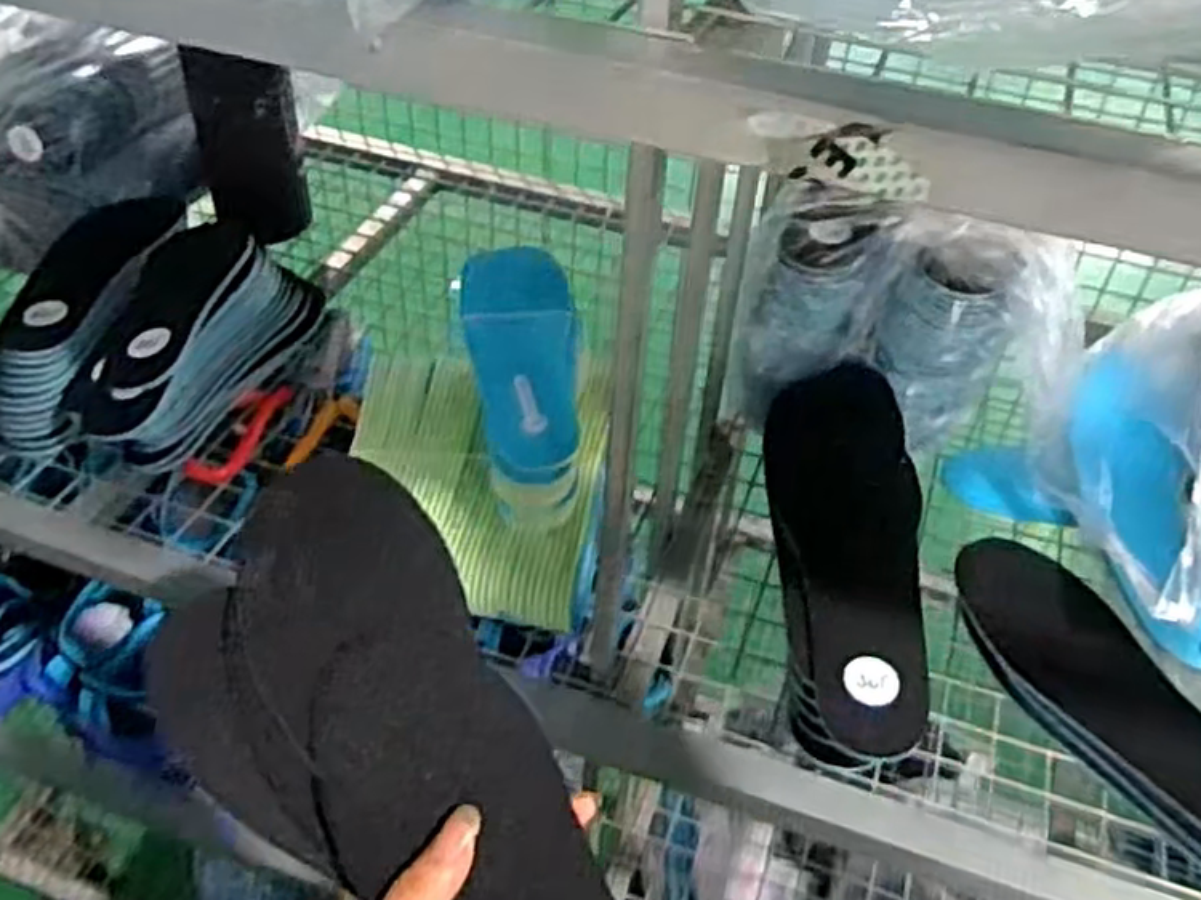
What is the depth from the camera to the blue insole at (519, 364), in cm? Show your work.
Edges: (506, 247), (543, 483)
Real size across the line of sight ≈ 13.6 cm
Apparent size = √((543 - 506)² + (483 - 247)²) = 239 px
Focal length ≈ 1040 px
Depth = focal length × real size / apparent size = 1040 × 13.6 / 239 = 59.2 cm
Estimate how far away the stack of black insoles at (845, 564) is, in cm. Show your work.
Edges: (833, 367), (874, 765)
Real size across the line of sight ≈ 23.1 cm
Apparent size = √((874 - 833)² + (765 - 367)²) = 400 px
Depth = focal length × real size / apparent size = 1040 × 23.1 / 400 = 60.1 cm
